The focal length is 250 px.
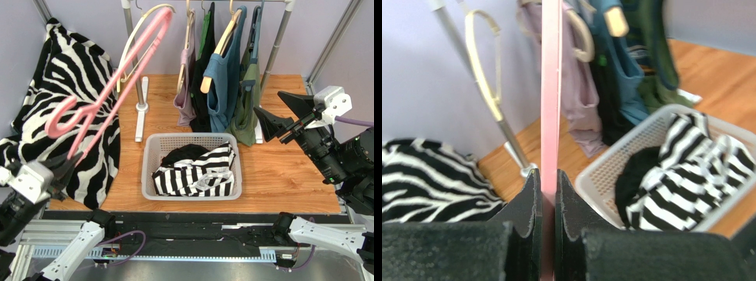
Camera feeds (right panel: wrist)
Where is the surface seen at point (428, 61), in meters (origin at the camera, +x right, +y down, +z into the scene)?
(-0.400, -0.226, 0.690)

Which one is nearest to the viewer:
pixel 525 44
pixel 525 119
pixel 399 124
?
pixel 399 124

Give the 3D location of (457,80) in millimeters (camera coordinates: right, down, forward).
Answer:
(-346, -187, 758)

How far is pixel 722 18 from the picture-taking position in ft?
2.967

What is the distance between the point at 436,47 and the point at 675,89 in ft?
2.147

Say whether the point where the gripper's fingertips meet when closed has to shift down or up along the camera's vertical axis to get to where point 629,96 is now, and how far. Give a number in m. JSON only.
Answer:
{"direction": "up", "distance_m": 0.130}

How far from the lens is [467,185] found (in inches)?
25.18

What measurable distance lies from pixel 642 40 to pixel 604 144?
1.048ft

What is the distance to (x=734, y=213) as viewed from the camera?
22.07 inches

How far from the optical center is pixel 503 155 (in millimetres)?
907

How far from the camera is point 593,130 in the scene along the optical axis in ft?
2.435

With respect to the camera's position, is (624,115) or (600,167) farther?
(624,115)

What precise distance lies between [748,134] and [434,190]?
70.9 cm

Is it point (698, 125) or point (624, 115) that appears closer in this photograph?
point (698, 125)

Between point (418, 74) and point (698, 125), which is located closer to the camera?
point (698, 125)

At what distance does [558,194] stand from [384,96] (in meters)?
0.778

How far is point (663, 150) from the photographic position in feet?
2.062

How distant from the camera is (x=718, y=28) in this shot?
0.938 metres

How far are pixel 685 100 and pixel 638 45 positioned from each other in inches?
8.47

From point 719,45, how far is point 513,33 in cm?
75.0

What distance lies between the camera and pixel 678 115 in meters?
0.656

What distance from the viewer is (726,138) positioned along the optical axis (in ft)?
1.872

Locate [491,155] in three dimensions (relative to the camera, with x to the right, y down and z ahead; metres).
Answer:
(-0.292, 0.056, 0.932)

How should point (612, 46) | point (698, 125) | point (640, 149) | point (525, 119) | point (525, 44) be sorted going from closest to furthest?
1. point (612, 46)
2. point (698, 125)
3. point (640, 149)
4. point (525, 44)
5. point (525, 119)

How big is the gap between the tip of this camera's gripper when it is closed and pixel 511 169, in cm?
72.5

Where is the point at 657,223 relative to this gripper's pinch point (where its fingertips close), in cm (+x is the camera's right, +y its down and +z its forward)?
(17.9, 13.7, 34.2)

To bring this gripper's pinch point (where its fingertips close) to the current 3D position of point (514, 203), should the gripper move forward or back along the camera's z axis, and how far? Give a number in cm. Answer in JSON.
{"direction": "back", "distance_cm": 5.7}
